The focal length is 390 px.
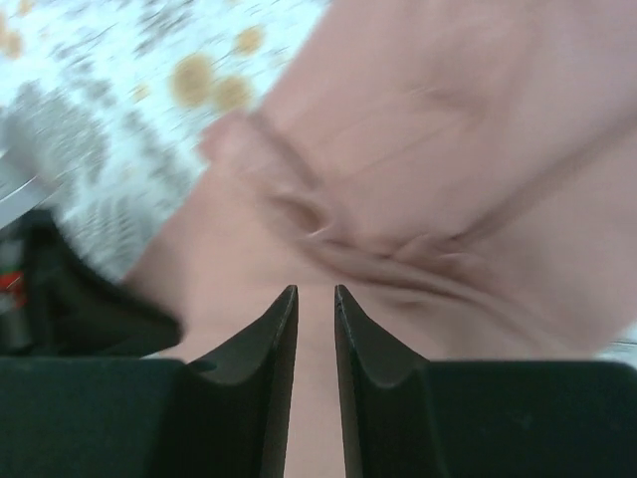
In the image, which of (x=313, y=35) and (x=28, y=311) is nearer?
(x=28, y=311)

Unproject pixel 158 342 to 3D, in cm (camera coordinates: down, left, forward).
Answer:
(6.7, 10.9, 26.6)

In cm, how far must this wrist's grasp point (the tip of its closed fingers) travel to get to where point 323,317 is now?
8.8

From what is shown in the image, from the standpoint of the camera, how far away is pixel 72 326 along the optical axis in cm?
21.3

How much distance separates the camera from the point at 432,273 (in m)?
0.212

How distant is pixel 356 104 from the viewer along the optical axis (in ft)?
0.760

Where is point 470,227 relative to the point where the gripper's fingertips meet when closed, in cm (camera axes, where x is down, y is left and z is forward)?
(-2.8, -8.1, 5.7)

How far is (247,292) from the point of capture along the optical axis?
0.261 meters

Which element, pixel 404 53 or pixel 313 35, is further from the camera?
pixel 313 35

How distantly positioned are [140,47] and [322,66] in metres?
0.165

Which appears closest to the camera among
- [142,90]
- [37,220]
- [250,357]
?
[250,357]

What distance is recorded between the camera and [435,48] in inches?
8.35

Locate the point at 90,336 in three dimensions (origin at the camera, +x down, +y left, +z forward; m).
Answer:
(0.054, 0.133, 0.226)

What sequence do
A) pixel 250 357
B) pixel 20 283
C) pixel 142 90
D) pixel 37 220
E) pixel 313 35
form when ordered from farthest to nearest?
pixel 142 90 → pixel 313 35 → pixel 37 220 → pixel 20 283 → pixel 250 357

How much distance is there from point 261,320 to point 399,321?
0.127m

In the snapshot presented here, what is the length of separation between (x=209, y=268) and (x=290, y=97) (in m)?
0.128

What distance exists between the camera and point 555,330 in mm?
190

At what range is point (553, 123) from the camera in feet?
0.621

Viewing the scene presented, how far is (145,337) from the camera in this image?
25.4 centimetres

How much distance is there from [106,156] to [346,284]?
23.8cm

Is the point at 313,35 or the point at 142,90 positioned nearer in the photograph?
the point at 313,35

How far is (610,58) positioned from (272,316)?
195mm

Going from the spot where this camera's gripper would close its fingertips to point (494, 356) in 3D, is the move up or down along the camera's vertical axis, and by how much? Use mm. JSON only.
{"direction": "down", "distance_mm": 38}

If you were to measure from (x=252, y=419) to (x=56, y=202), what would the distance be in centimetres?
38.0

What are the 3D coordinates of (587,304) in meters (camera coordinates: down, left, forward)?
(0.029, -0.128, 0.184)

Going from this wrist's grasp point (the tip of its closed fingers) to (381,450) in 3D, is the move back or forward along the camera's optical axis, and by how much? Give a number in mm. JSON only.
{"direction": "back", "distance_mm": 88}

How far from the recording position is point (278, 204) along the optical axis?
25.4cm
